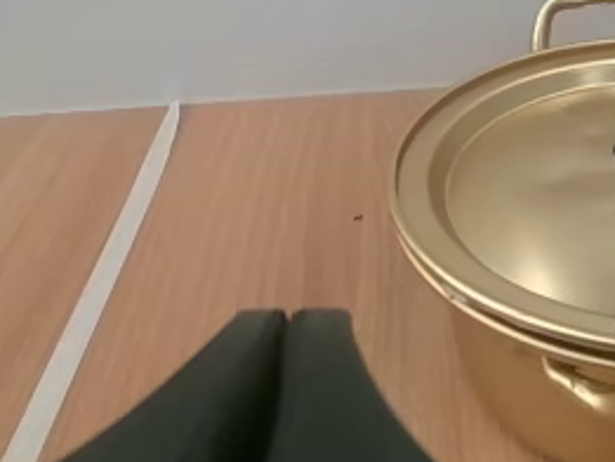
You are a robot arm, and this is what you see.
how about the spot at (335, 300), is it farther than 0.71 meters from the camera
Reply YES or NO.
NO

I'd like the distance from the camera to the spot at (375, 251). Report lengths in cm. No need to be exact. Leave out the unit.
38

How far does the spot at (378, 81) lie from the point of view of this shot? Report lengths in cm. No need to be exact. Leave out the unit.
50

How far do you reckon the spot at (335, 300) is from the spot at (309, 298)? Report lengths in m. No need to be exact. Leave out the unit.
0.01

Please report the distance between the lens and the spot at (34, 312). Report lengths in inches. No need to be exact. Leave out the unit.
15

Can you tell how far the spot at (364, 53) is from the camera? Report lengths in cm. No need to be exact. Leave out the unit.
49

